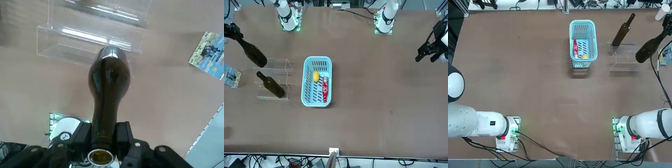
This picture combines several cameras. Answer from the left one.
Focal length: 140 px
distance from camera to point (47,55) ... 21.1 inches
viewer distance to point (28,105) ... 25.4 inches
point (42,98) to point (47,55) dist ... 8.4 inches
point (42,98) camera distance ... 24.7 inches
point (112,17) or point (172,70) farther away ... Point (172,70)
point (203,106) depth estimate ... 24.7 inches
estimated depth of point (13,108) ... 25.9 inches
